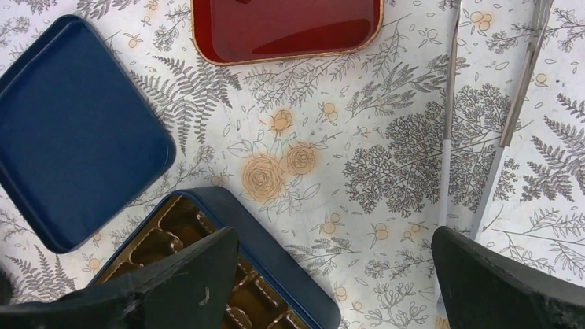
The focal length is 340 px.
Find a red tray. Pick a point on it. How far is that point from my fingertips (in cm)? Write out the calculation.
Where the fingertips would meet: at (334, 234), depth: about 14.9 cm
Red tray: at (248, 31), depth: about 31.0 cm
Ahead = object depth - fingertip depth = 31.0 - 14.9 = 16.1 cm
Right of the fingertips: about -8.0 cm
Down from the fingertips: about -16.6 cm
Distance = sqrt(ahead^2 + right^2 + down^2) = sqrt(16.1^2 + (-8.0)^2 + (-16.6)^2) = 24.5 cm
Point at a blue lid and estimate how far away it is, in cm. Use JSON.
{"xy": [86, 143], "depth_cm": 35.1}
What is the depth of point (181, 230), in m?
0.303
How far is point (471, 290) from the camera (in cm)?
10.6
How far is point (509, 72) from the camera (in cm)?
27.4
